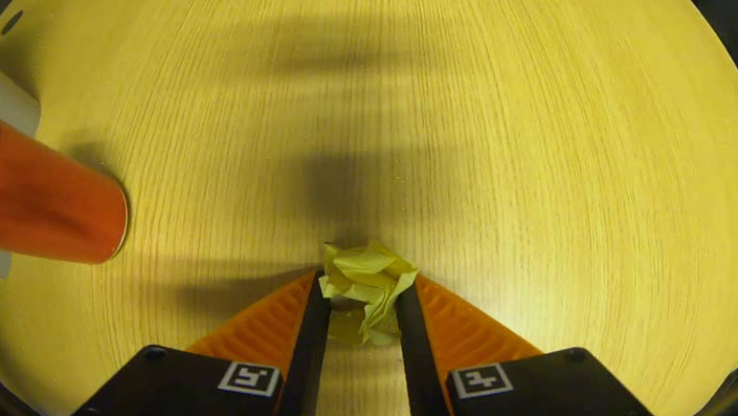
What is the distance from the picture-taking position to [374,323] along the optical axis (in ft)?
0.440

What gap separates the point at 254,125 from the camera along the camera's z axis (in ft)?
0.525

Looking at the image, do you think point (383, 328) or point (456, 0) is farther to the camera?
point (456, 0)

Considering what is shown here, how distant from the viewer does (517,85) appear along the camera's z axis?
16.4cm

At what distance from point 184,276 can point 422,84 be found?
16.7 cm

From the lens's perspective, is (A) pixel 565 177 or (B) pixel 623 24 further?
(B) pixel 623 24

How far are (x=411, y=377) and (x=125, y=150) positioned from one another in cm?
19.5

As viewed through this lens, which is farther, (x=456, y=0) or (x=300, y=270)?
(x=456, y=0)

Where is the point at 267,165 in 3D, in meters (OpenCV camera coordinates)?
(-0.050, -0.023, 0.156)

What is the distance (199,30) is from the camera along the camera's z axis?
175 millimetres

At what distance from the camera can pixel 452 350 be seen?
0.307 feet

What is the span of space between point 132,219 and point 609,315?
10.51 inches

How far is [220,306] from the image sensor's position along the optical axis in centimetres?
14.2

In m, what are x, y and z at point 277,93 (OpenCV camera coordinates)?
(-0.049, -0.068, 0.164)

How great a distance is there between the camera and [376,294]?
131mm

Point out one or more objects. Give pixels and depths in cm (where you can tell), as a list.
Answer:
- can (29, 192)
- yellow crumpled paper (364, 284): 13.3 cm
- wooden table (411, 81): 16.4 cm

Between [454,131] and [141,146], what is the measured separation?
0.575 ft

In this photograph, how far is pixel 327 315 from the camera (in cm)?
12.5
